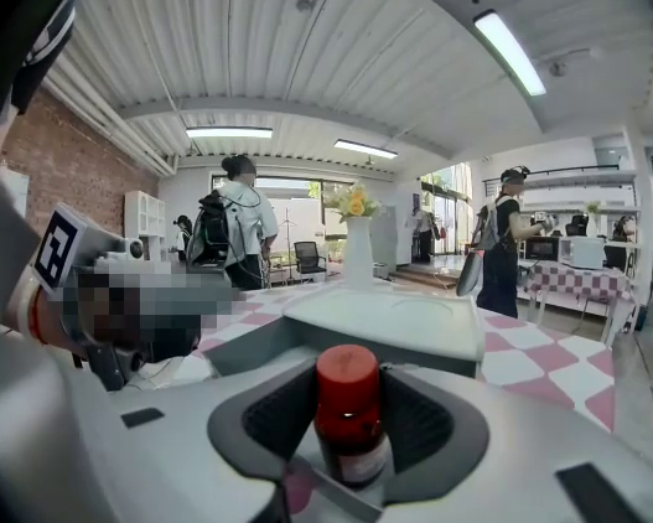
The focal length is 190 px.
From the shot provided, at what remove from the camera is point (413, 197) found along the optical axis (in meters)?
4.802

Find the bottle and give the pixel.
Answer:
[351,431]

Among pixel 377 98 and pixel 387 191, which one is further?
pixel 387 191

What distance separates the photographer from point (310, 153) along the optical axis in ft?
12.516

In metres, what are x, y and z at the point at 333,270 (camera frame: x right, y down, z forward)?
(0.173, 0.219, 4.404)

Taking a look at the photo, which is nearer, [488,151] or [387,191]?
[488,151]

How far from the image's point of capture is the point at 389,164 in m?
4.224

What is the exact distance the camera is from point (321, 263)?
4198 millimetres

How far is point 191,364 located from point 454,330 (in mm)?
356

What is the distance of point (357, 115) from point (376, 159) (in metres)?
1.694

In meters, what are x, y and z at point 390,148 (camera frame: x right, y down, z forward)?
(1.296, -2.387, 3.419)

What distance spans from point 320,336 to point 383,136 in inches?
136.47

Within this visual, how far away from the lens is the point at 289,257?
4.241 m

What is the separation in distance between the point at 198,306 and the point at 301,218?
4.275 meters

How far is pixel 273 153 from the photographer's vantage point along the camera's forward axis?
3.723m

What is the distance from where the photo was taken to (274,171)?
13.048 feet

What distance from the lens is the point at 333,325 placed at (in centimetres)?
20.4

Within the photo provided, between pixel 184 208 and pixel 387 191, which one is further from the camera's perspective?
pixel 387 191
